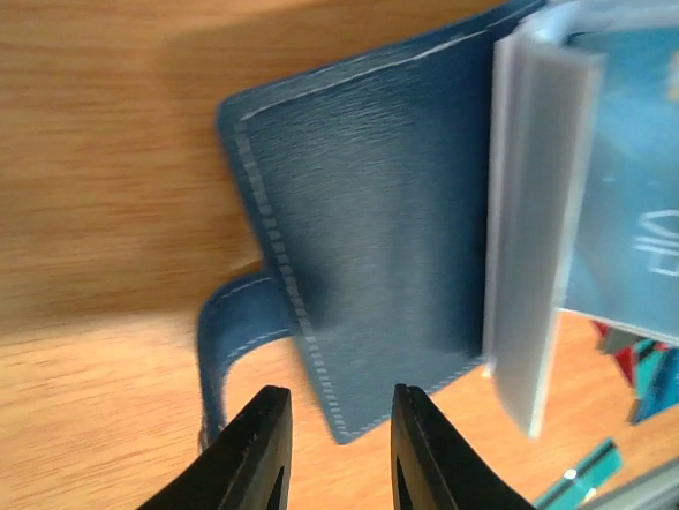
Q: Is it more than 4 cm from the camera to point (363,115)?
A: yes
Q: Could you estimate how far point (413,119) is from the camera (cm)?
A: 10.1
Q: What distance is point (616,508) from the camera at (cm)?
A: 32.1
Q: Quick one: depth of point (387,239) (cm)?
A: 11.2
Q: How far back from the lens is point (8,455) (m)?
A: 0.103
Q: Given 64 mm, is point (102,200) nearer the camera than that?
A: no
